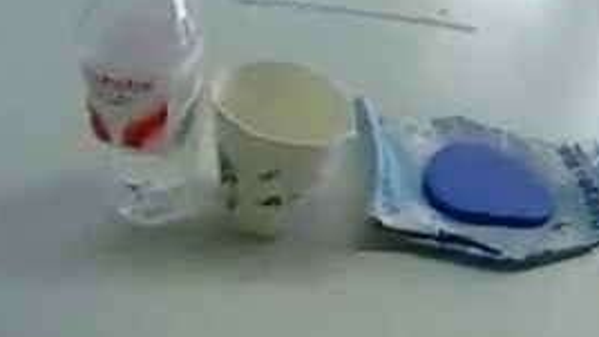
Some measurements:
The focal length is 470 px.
**Question:** If this photo were printed on thin paper and held up to a light, would the bottle seen at (x=139, y=41) look to the left or right of the cup when seen from the back?
a: left
b: right
**Answer:** b

**Question:** If the cup drifted to the left in the image, would it gain clearance from the bottle seen at (x=139, y=41)?
a: yes
b: no
**Answer:** b

**Question:** Counting pixel rows from the top of the image, which of the cup or the bottle seen at (x=139, y=41) has the higher row index?
a: the cup
b: the bottle
**Answer:** a

